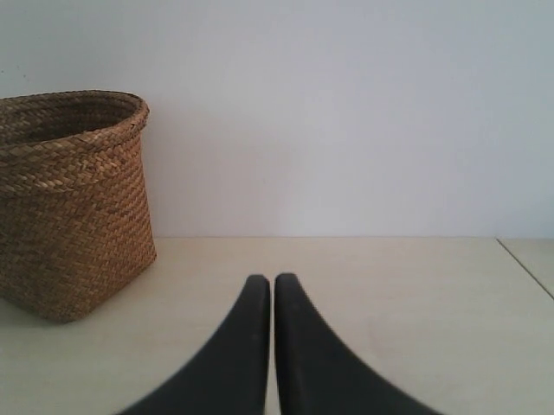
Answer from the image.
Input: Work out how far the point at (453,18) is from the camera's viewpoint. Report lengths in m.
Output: approximately 0.553 meters
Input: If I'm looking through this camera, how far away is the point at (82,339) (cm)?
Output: approximately 49.3 centimeters
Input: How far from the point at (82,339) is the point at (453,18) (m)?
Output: approximately 0.599 meters
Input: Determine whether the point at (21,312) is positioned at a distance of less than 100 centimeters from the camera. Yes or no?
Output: yes
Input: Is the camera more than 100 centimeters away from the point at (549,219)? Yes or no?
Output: no
